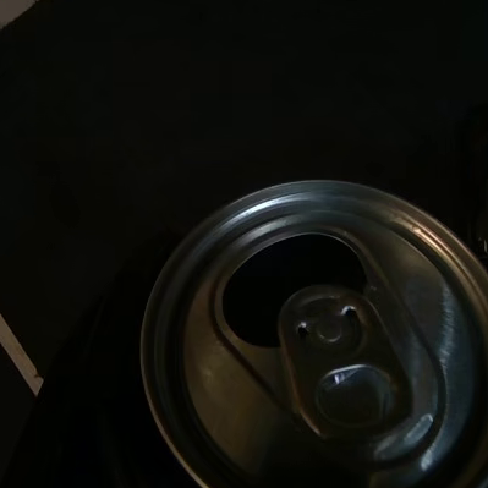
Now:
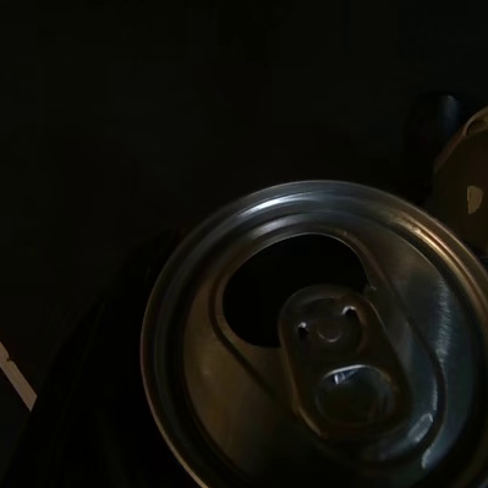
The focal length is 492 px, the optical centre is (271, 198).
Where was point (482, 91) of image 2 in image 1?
out of view
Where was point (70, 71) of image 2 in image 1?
[109, 80]
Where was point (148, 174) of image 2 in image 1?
[186, 186]
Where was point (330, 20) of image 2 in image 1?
[382, 29]
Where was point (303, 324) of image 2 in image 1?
on the gripper
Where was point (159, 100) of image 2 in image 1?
[201, 111]
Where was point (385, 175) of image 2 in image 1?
[437, 190]
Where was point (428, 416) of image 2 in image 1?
on the gripper
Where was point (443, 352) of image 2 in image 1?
on the gripper
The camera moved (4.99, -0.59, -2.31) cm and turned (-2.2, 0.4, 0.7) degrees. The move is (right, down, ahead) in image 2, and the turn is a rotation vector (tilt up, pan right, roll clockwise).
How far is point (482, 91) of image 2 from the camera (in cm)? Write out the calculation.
Same point in image 1: out of view, so can't triangulate
Depth by eye ≈ 54.8 cm
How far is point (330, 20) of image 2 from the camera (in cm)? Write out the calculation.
Same point in image 1: (382, 29)
Lens distortion: small
With the camera's turn undone = (382, 29) rotated by (2.2, -0.4, -0.7) degrees = (378, 7)
Disparity in x = 378 - 330 = 48 px
Pixels from centre = 378 - 271 = 107 px
Depth = (focal length * move right - pixels from centre * move ahead) / disparity = (492 * 4.99 - 107 * (-2.31)) / 48 = (2455.08 - (-247.17)) / 48 = 2702.25 / 48 = 56.3 cm
